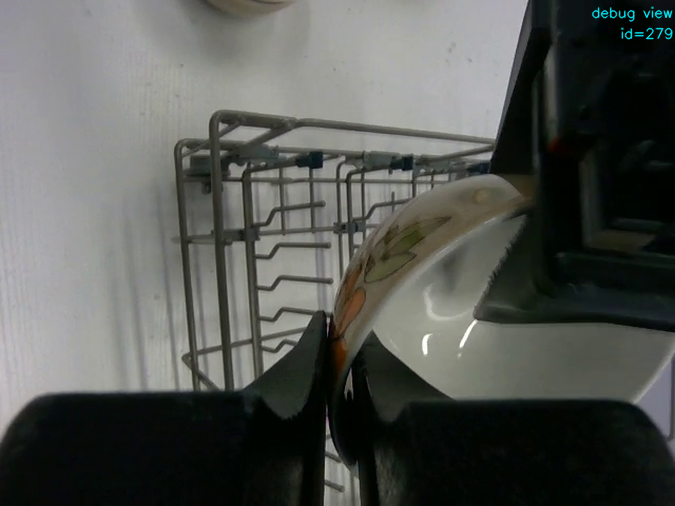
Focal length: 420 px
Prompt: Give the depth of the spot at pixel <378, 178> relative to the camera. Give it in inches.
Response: Roughly 17.8 inches from the viewpoint.

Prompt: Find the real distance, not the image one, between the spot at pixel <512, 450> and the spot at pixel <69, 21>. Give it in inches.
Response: It comes to 15.1 inches.

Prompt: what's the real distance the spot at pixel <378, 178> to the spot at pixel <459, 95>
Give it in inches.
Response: I get 6.9 inches.

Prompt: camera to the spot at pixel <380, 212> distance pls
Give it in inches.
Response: Maybe 17.6 inches.

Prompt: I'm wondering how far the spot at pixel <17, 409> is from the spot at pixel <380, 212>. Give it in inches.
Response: approx 13.7 inches

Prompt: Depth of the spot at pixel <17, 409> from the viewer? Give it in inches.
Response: Roughly 11.3 inches.

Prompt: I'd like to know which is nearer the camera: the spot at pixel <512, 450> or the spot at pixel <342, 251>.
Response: The closer one is the spot at pixel <512, 450>.

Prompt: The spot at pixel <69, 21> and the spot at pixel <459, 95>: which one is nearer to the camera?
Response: The spot at pixel <69, 21> is in front.

